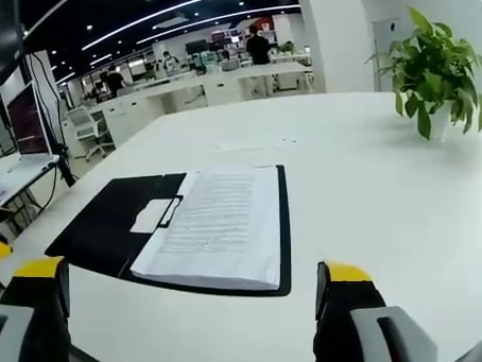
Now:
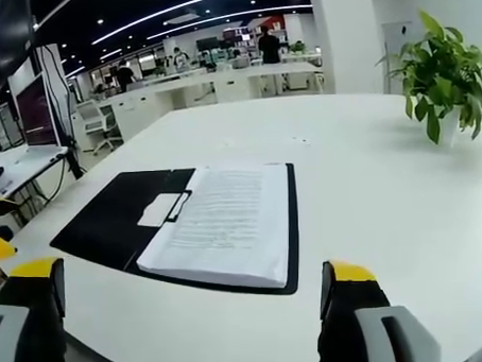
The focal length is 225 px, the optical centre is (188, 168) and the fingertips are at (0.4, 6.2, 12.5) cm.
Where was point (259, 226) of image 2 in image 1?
[250, 229]
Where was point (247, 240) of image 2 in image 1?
[239, 243]
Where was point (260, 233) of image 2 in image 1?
[252, 236]
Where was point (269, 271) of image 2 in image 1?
[262, 274]
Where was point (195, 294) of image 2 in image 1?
[190, 299]
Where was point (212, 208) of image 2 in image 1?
[204, 213]
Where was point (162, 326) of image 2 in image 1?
[159, 331]
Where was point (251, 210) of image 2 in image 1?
[242, 214]
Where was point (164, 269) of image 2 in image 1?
[158, 274]
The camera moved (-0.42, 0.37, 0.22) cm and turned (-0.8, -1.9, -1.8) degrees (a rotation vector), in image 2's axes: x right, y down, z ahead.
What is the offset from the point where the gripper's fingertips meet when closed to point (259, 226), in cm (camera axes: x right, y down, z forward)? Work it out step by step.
Same point in image 1: (250, 229)
Lens distortion: small
Corrected for the turn = (250, 229) rotated by (0.8, 1.9, 1.8) degrees = (256, 228)
Disparity in x = 256 - 259 = -3 px, too small to triangulate
Depth by eye ≈ 31.9 cm
Right of the camera ≈ 10.7 cm
Down from the camera ≈ 8.8 cm
From the fingertips = (right, down, depth) - fingertips = (10.7, 8.8, 31.9) - (0.4, 6.2, 12.5) = (10.3, 2.6, 19.4) cm
Between the fingers? no
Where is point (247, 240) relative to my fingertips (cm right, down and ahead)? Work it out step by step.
Same point in image 1: (239, 243)
Lens distortion: small
Corrected for the turn = (239, 243) rotated by (0.8, 1.9, 1.8) degrees = (244, 242)
Disparity in x = 244 - 247 = -3 px, too small to triangulate
Depth by eye ≈ 29.9 cm
Right of the camera ≈ 8.4 cm
Down from the camera ≈ 10.2 cm
From the fingertips = (right, down, depth) - fingertips = (8.4, 10.2, 29.9) - (0.4, 6.2, 12.5) = (8.0, 4.0, 17.4) cm
Between the fingers? no
